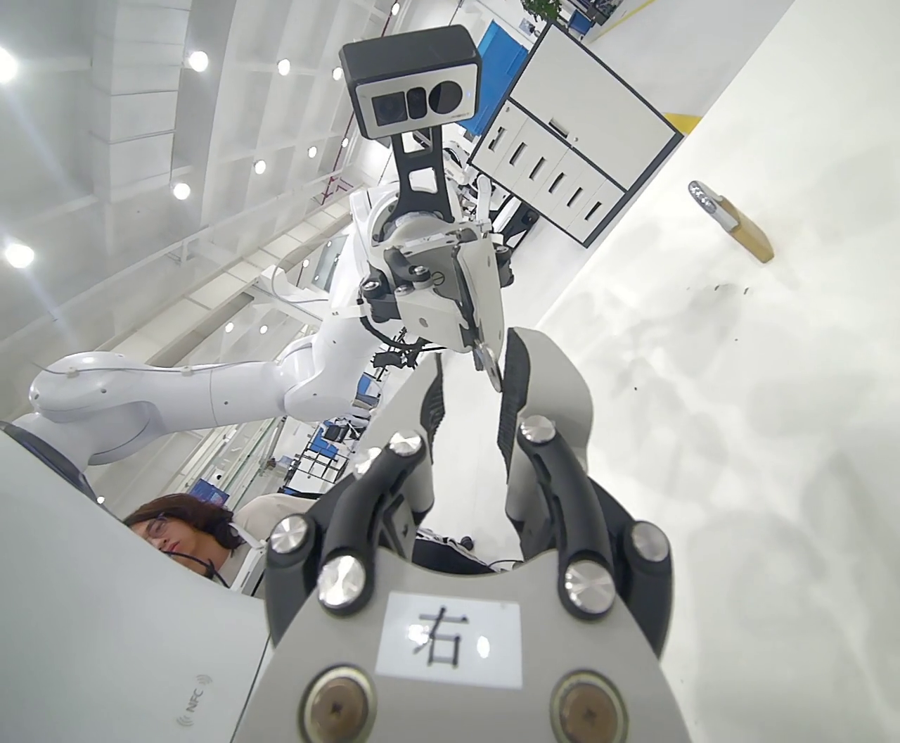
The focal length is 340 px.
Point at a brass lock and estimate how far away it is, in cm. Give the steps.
Position in the image: (734, 224)
Opposite edges: (690, 182), (773, 257)
Size in the image = √((773 − 690)² + (257 − 182)²) = 112 px
Actual size ≈ 6.9 cm
Depth = focal length × actual size / size in the image = 340 × 6.9 / 112 = 20.9 cm
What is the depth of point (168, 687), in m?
0.243
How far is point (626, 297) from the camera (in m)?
0.320
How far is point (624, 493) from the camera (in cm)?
22.1
